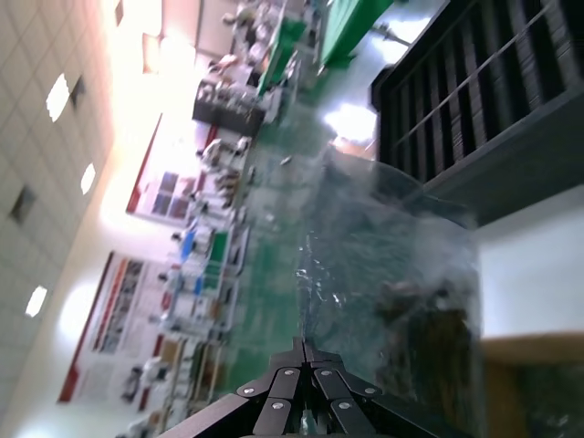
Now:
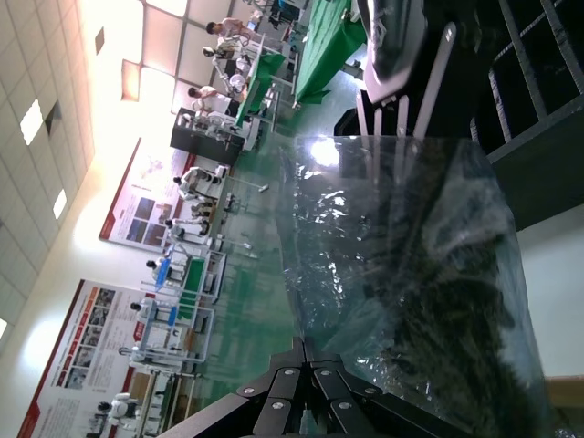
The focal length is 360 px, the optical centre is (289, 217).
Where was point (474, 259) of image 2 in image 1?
moved
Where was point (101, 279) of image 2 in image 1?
[130, 251]
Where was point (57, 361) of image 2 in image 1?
[91, 328]
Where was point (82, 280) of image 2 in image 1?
[112, 252]
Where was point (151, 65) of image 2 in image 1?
[171, 35]
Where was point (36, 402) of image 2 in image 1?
[75, 365]
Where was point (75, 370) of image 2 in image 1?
[109, 335]
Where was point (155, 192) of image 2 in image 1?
[178, 165]
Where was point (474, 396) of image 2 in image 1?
moved
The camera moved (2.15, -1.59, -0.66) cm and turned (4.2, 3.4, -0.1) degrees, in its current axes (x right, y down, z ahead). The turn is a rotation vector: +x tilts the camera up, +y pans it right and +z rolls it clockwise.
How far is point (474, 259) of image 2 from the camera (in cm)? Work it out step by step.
In image 1: it moved, so can't triangulate
Estimated depth ≈ 18.6 cm
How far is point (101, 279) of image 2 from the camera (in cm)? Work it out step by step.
In image 1: (130, 251)
Lens distortion: small
With the camera's turn undone = (130, 251) rotated by (-4.2, -3.4, 0.1) degrees = (102, 279)
Disparity in x = 102 - 101 = 1 px, too small to triangulate
Estimated depth ≈ 707.2 cm
